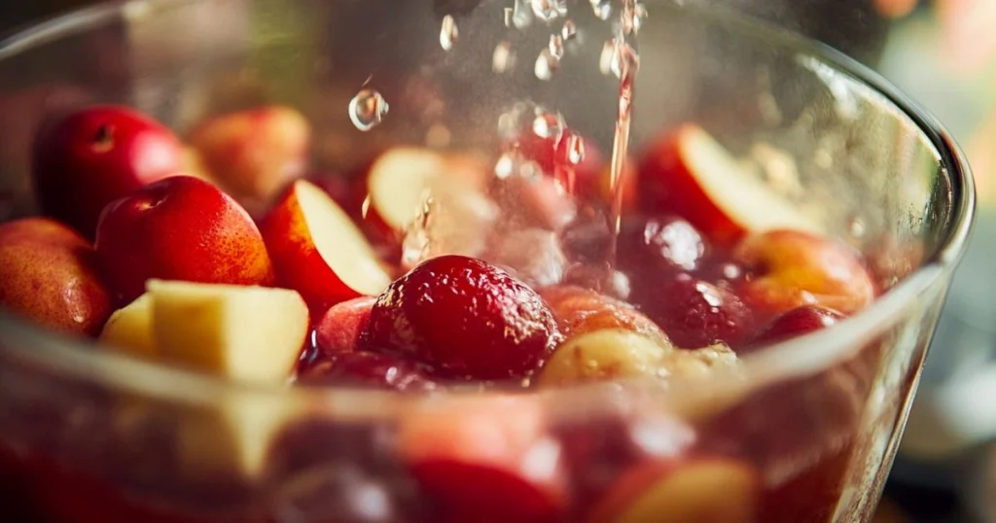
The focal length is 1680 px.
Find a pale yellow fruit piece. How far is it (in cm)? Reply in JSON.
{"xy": [230, 328], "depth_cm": 26.2}
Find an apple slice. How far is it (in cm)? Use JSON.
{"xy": [711, 190], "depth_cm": 37.8}
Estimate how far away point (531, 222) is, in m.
0.371
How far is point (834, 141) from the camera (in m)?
0.355
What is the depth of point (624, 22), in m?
0.381
